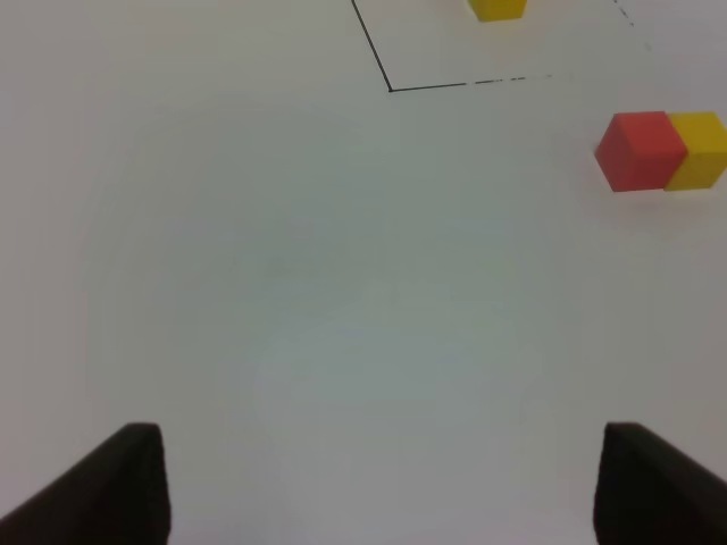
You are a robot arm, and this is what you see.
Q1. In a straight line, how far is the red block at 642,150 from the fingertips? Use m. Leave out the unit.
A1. 0.389

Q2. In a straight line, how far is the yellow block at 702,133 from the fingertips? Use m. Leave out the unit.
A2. 0.418

